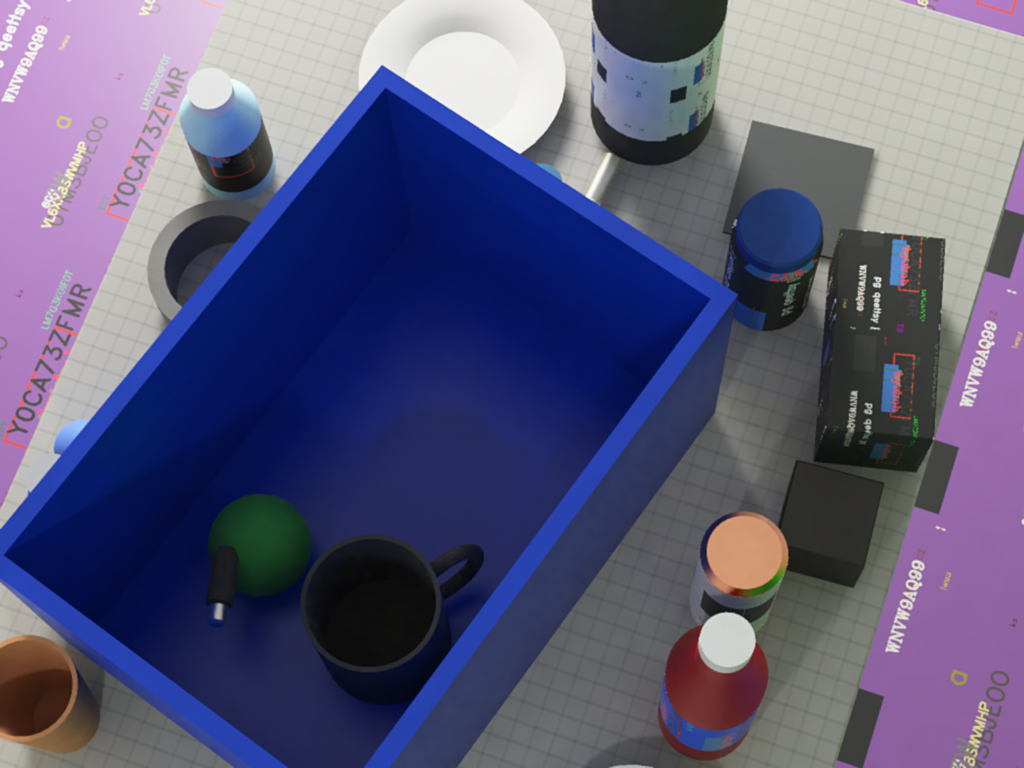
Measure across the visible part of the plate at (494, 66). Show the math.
Actual size ≈ 14.2 cm
Endpoints: (381, 21), (562, 93)
Apparent size = √((562 − 381)² + (93 − 21)²) = 195 px
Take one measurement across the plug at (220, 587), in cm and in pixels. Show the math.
Actual size ≈ 5.3 cm
Endpoints: (215, 627), (227, 546)
Apparent size = √((227 − 215)² + (627 − 546)²) = 82 px
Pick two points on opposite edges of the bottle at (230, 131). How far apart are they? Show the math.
Actual size ≈ 5.2 cm
Endpoints: (189, 146), (263, 121)
Apparent size = √((263 − 189)² + (146 − 121)²) = 78 px
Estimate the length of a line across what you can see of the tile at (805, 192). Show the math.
Actual size ≈ 8.8 cm
Endpoints: (737, 176), (860, 205)
Apparent size = √((860 − 737)² + (205 − 176)²) = 126 px
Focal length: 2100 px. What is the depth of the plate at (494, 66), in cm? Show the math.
Distance from the camera = focal length × actual size ÷ apparent size = 2100 × 14.2 ÷ 195 = 152.9 cm
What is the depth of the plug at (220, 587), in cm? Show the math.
Distance from the camera = focal length × actual size ÷ apparent size = 2100 × 5.3 ÷ 82 = 135.7 cm
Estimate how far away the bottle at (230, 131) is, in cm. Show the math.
Distance from the camera = focal length × actual size ÷ apparent size = 2100 × 5.2 ÷ 78 = 140.0 cm
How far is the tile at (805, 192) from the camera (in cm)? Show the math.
Distance from the camera = focal length × actual size ÷ apparent size = 2100 × 8.8 ÷ 126 = 146.7 cm
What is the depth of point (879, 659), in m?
2.002
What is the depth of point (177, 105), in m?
2.217
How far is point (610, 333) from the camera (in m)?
1.387
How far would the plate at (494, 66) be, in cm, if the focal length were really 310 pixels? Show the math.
Distance from the camera = focal length × actual size ÷ apparent size = 310 × 14.2 ÷ 195 = 22.6 cm
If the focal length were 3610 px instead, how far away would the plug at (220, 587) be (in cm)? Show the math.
Distance from the camera = focal length × actual size ÷ apparent size = 3610 × 5.3 ÷ 82 = 233.3 cm
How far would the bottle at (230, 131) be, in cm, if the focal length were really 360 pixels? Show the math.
Distance from the camera = focal length × actual size ÷ apparent size = 360 × 5.2 ÷ 78 = 24.0 cm
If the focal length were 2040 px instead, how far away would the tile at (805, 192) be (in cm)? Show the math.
Distance from the camera = focal length × actual size ÷ apparent size = 2040 × 8.8 ÷ 126 = 142.5 cm
